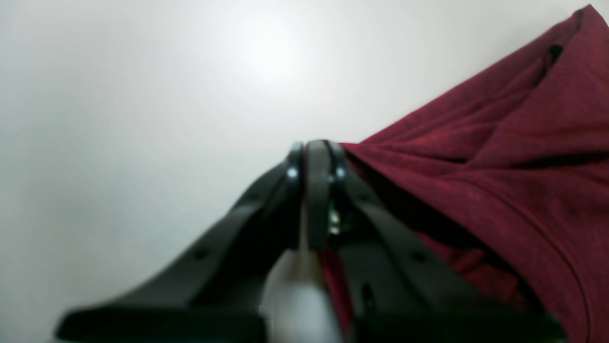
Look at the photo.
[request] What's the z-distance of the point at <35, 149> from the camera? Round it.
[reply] About 5 inches from the camera.
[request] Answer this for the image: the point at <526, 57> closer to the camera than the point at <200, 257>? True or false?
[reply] False
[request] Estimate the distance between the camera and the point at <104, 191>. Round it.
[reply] 5 inches from the camera.
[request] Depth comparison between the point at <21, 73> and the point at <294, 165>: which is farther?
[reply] That's the point at <21, 73>.
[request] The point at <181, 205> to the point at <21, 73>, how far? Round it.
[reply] 4 inches or so.
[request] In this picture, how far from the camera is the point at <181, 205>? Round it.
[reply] About 5 inches.
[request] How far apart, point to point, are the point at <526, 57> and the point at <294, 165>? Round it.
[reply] 6 inches
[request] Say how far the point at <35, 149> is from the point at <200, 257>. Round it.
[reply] About 6 inches apart.
